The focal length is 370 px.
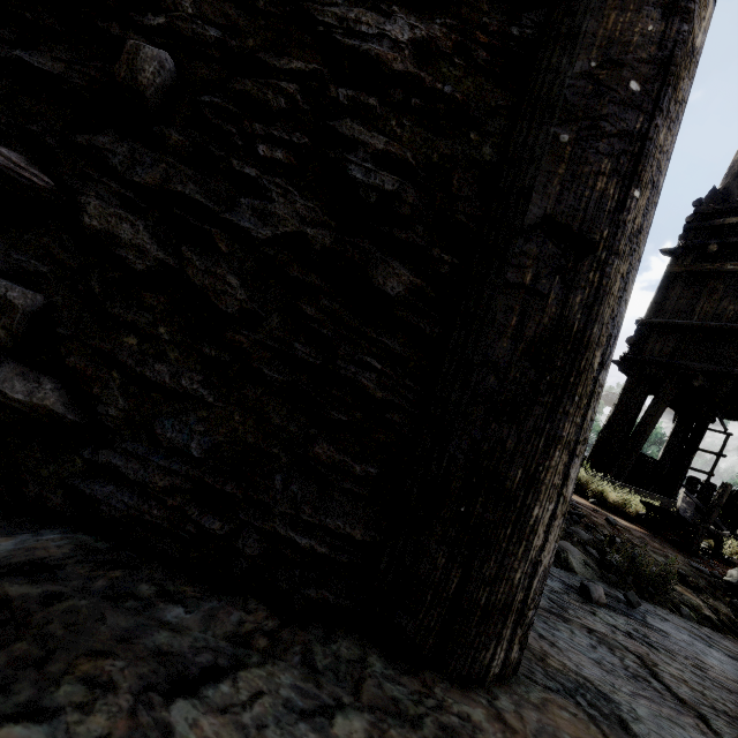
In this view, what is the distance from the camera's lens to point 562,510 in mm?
942

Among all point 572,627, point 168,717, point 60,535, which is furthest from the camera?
point 572,627

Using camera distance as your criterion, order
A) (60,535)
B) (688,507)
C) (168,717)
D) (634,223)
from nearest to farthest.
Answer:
(168,717) < (60,535) < (634,223) < (688,507)

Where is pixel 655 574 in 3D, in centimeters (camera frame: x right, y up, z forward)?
(191, -137, 246)

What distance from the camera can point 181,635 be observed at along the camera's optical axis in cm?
72

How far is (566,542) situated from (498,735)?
216cm

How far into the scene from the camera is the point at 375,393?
986mm

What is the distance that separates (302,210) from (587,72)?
85 cm

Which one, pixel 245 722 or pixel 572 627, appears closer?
pixel 245 722

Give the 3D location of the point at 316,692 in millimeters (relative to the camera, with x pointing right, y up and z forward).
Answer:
(-100, -618, 706)

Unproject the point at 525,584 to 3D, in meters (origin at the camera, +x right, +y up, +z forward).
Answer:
(0.38, -0.52, 0.89)

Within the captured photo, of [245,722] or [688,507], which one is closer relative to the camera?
[245,722]

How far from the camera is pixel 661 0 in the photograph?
979mm

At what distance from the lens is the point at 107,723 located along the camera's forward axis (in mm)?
528

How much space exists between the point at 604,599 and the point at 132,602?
7.09ft

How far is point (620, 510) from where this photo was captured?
4.25 metres

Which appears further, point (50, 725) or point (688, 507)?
point (688, 507)

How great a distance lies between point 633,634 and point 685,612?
1210 mm

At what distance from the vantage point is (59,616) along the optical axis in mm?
661

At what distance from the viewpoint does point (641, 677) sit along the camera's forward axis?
1.21 meters

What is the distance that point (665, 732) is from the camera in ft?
3.07

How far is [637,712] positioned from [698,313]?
9.35 metres

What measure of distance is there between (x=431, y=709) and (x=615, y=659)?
95cm
